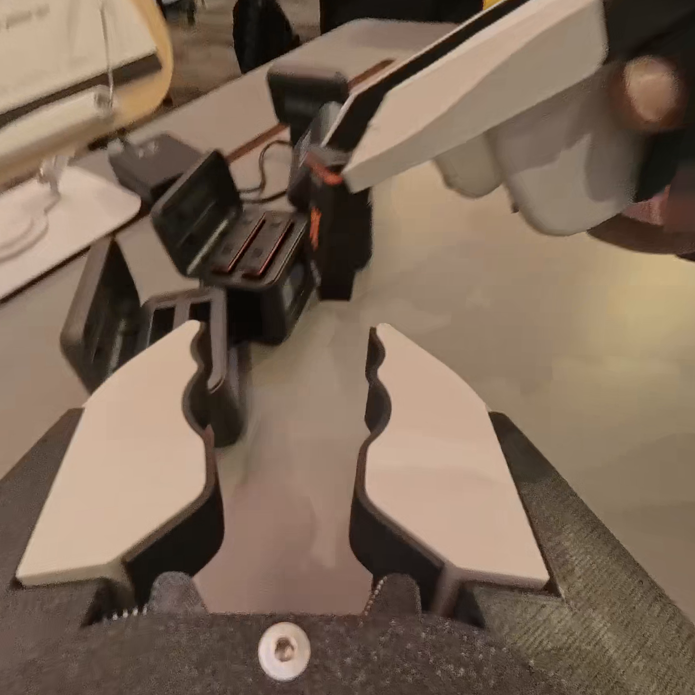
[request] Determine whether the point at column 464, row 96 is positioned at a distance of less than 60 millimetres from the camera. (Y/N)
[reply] N.
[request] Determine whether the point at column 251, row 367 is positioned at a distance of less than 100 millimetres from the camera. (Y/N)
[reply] N.
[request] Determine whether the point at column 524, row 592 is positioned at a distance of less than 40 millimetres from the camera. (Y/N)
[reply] N.
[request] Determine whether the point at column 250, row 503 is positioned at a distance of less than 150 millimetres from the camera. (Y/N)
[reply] N.
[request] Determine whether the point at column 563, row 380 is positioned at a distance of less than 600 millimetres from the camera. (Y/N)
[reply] Y.
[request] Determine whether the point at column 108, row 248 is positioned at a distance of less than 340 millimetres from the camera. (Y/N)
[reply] Y.
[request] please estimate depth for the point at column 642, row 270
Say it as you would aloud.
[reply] Two hundred ninety-seven millimetres.
